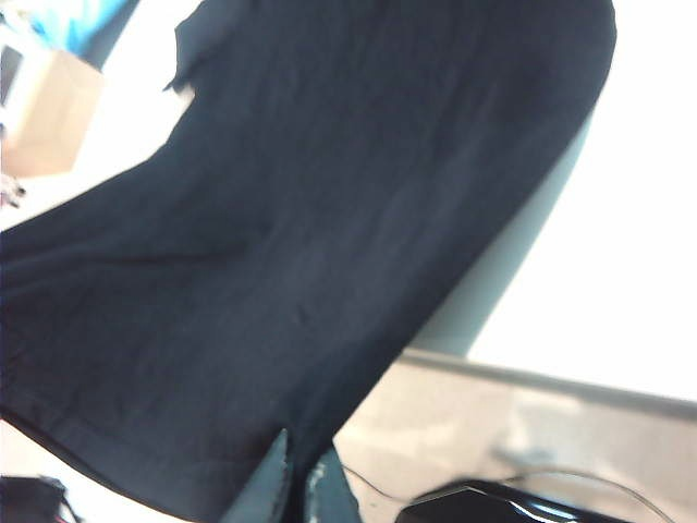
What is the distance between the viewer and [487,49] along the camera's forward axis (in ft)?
1.162

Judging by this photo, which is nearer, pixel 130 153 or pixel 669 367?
pixel 669 367

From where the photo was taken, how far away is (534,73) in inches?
13.14

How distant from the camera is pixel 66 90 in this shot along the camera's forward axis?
30.71 inches

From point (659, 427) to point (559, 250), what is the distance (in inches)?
4.17

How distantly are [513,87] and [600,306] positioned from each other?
0.518 ft

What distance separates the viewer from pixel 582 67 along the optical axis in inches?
12.95

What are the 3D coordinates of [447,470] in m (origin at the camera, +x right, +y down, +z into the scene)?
(0.058, 0.133, 0.315)

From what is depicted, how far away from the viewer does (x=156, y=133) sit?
0.657 metres

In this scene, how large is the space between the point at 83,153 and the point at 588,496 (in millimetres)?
820

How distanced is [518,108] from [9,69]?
2.621 ft

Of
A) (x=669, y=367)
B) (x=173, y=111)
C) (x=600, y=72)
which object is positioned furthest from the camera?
(x=173, y=111)

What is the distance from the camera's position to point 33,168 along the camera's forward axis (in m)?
0.814

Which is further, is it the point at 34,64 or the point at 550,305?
the point at 34,64

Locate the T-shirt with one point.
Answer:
(121, 463)

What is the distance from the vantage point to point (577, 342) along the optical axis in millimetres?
273

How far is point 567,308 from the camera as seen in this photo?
28.2 cm

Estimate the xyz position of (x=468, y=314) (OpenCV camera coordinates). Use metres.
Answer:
(0.074, 0.035, 0.323)
